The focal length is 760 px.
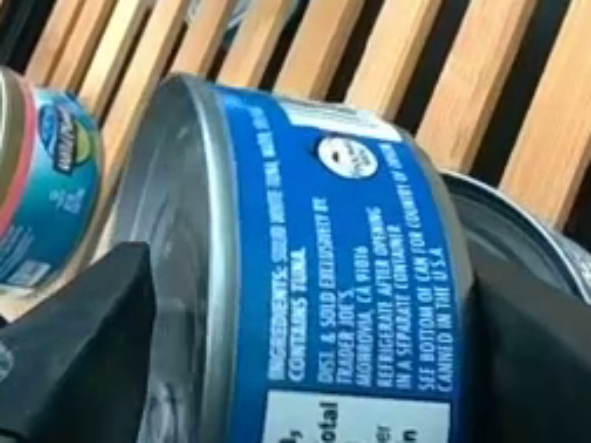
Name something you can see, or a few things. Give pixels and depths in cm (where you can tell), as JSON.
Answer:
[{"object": "silver lid", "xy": [538, 261]}, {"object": "blue-labelled flat round tin", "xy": [277, 322], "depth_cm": 8.4}]

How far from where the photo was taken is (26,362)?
0.227 feet

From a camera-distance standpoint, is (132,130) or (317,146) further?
(132,130)

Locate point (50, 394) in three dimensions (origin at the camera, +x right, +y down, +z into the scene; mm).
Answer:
(-21, 14, 64)

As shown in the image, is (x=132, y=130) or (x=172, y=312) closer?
(x=172, y=312)

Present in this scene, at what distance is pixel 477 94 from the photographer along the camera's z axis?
0.183m

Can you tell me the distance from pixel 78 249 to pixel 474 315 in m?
0.199

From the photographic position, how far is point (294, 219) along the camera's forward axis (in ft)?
0.291

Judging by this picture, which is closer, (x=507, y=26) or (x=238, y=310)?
(x=238, y=310)

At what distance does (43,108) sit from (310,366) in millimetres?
204

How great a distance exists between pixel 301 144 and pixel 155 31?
7.75 inches

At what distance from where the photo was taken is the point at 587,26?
16.8 cm

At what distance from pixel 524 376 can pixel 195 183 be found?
0.044m

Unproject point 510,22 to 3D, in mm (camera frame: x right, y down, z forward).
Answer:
(51, -48, 182)

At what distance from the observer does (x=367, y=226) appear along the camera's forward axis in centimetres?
9.2

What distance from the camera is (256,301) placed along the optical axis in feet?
0.274

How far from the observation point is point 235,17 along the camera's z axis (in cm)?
25.8

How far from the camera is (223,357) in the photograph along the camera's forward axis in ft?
0.269
